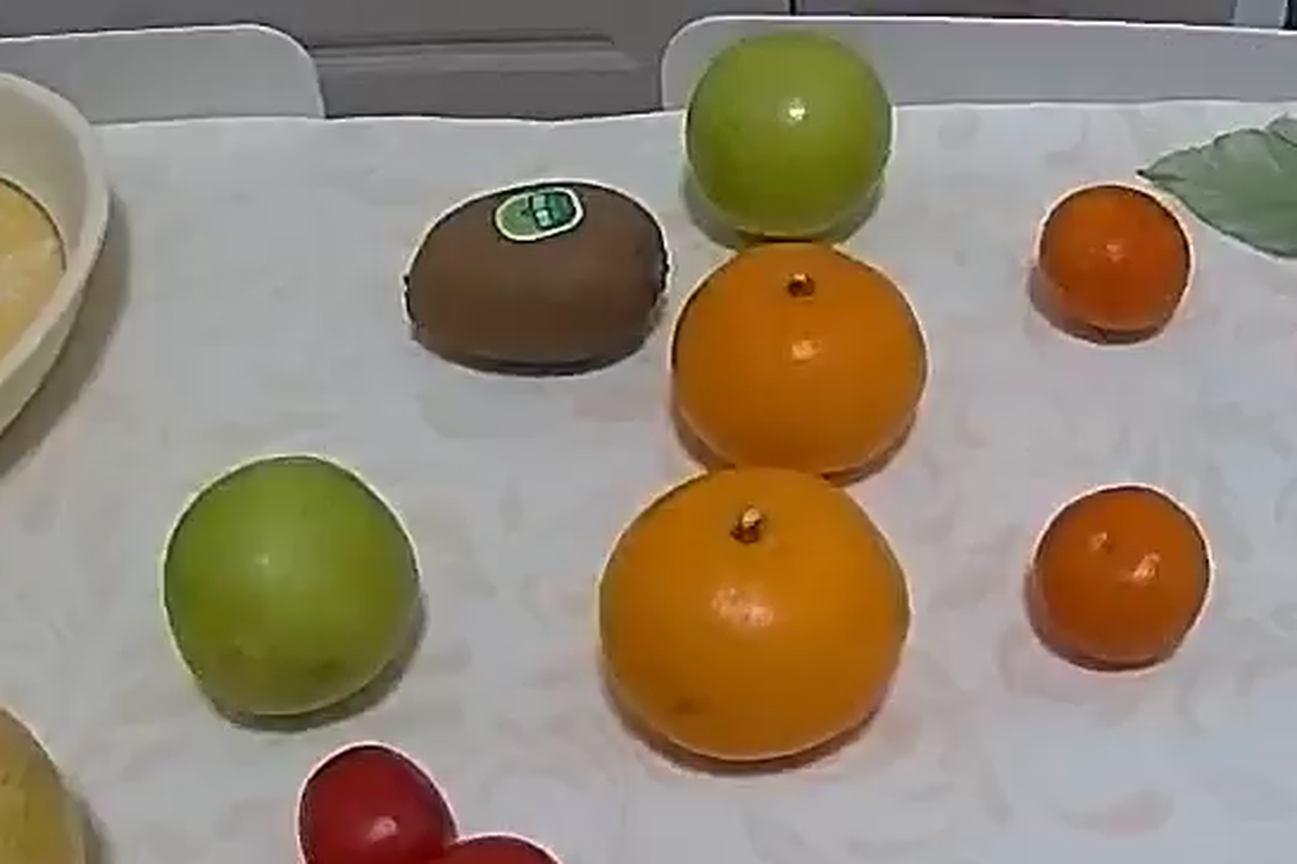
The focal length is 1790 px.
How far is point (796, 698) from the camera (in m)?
0.34
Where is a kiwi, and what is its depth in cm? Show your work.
Position in the image: (541, 274)
Edges: (405, 288), (666, 267)
Size in the image = sqrt((666 - 405)^2 + (288 - 267)^2) = 262 px
Actual size: about 6.6 cm
Distance = focal length * actual size / size in the image = 1790 * 6.6 / 262 = 45.1 cm
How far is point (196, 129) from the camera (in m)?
0.51
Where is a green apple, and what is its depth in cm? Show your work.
Position in the image: (289, 565)
Edges: (232, 471), (345, 699)
Size in the image = sqrt((345 - 232)^2 + (699 - 471)^2) = 254 px
Actual size: about 5.3 cm
Distance = focal length * actual size / size in the image = 1790 * 5.3 / 254 = 37.4 cm
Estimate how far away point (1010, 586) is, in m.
0.40
